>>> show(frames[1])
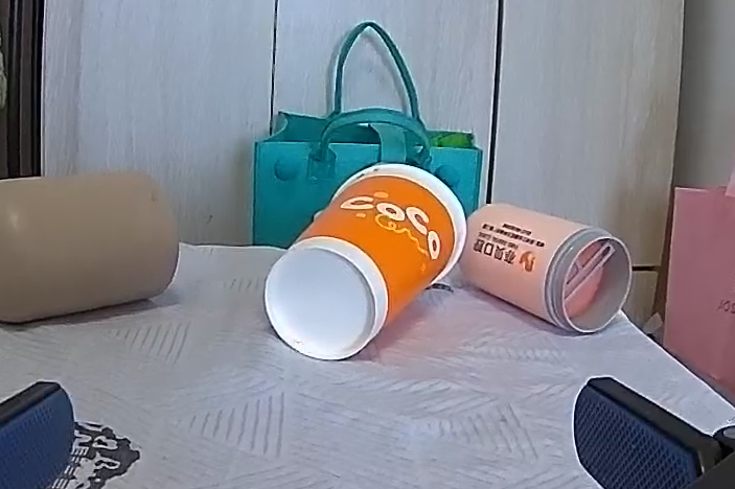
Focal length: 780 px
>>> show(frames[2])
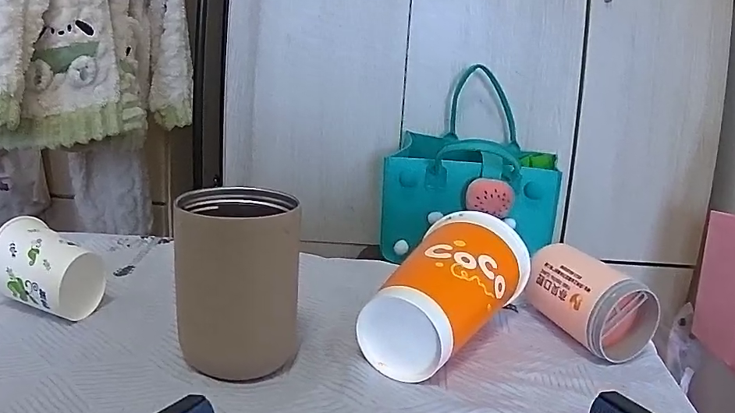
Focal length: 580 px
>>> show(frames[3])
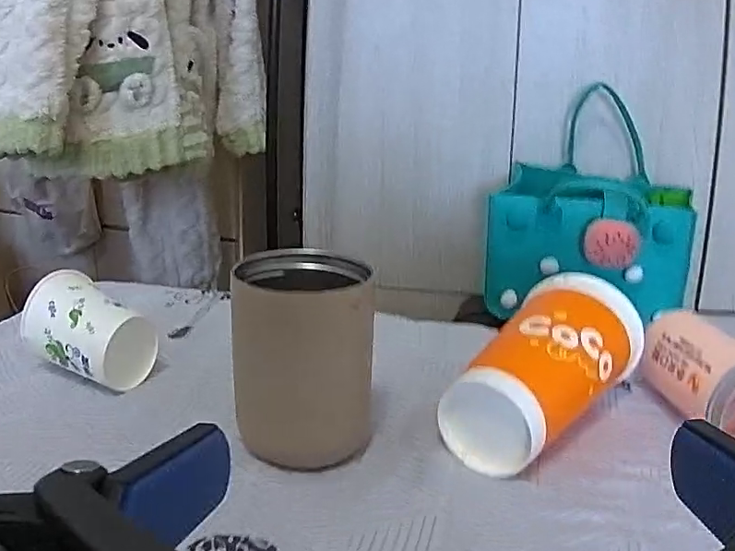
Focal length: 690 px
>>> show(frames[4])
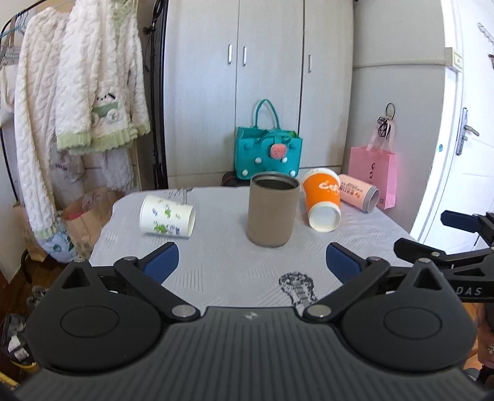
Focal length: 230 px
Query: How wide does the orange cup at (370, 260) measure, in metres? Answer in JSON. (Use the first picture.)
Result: {"answer_m": 0.066}
